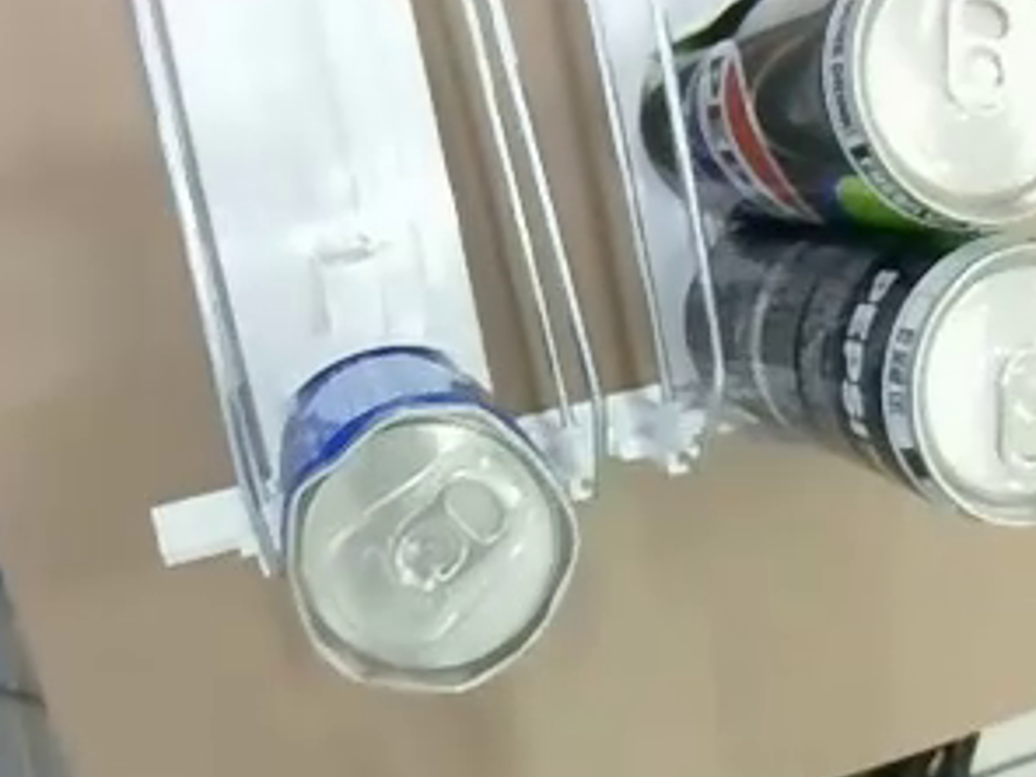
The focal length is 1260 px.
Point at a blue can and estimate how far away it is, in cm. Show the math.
Position in the image: (425, 516)
Endpoints: (285, 519), (572, 519)
Apparent span = 572 - 285 = 287 px
True span ≈ 5.0 cm
Distance from the camera = focal length × true span / apparent span = 1260 × 5.0 / 287 = 22.0 cm
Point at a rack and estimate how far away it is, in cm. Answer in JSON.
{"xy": [292, 106], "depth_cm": 32.2}
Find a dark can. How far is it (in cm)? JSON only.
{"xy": [915, 85], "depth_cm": 20.5}
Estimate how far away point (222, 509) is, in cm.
35.2
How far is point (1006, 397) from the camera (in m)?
0.222
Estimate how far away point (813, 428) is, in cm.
27.4
